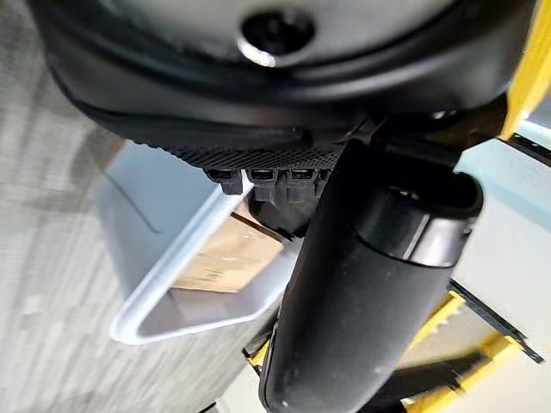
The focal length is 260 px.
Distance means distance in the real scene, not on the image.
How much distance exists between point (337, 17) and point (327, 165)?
0.06m

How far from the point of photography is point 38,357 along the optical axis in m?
0.87

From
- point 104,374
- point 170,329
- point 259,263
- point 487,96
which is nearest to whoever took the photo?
point 487,96

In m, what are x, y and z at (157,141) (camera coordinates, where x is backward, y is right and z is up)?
(-0.061, -0.031, 0.018)

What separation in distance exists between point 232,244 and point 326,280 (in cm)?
46.2

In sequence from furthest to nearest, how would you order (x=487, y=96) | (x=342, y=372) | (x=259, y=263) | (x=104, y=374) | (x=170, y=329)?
1. (x=104, y=374)
2. (x=259, y=263)
3. (x=170, y=329)
4. (x=342, y=372)
5. (x=487, y=96)

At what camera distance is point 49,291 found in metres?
0.74

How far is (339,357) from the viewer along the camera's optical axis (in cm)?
6.6

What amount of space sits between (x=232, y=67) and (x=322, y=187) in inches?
4.00

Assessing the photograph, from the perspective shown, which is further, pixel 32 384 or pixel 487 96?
pixel 32 384

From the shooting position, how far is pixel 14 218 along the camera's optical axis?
0.57 meters

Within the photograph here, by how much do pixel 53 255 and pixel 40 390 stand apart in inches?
27.89

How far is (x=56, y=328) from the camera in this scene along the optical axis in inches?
33.05

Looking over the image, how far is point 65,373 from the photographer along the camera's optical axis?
1.01 meters

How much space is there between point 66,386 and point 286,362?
1.50m

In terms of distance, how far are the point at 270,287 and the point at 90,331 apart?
77.6 cm

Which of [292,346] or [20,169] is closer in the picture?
[292,346]

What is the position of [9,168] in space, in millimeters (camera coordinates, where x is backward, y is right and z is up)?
(-510, -555, 100)

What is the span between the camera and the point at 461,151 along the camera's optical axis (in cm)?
5.3

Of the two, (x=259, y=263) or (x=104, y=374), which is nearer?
(x=259, y=263)

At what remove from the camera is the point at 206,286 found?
55.4cm

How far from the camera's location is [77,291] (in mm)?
803

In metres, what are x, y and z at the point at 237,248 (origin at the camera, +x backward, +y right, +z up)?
(-0.527, -0.102, -0.062)
